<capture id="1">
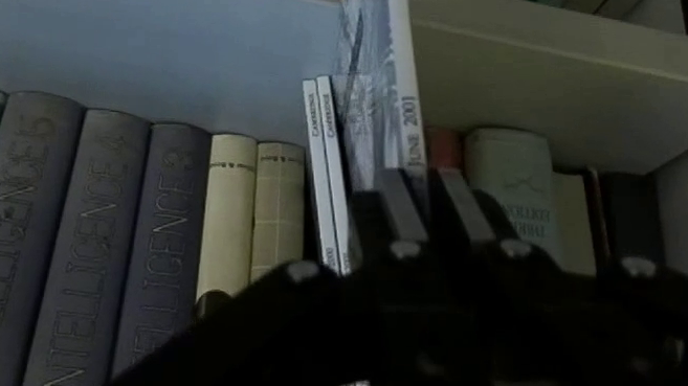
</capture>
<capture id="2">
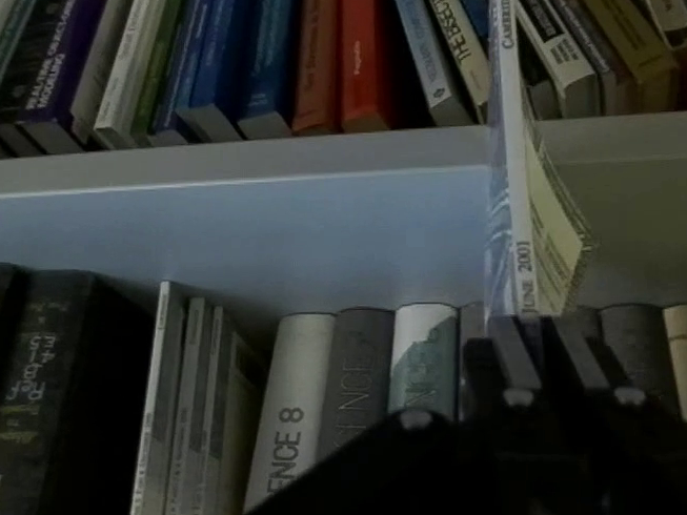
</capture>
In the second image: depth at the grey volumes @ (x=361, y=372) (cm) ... 41.7
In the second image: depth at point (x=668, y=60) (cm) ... 46.5
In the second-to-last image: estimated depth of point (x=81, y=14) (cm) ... 30.5
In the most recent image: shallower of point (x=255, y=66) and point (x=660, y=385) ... point (x=660, y=385)
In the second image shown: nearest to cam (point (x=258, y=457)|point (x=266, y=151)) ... point (x=266, y=151)
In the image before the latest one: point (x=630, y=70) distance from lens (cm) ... 31.4
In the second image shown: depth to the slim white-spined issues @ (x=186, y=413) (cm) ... 41.4
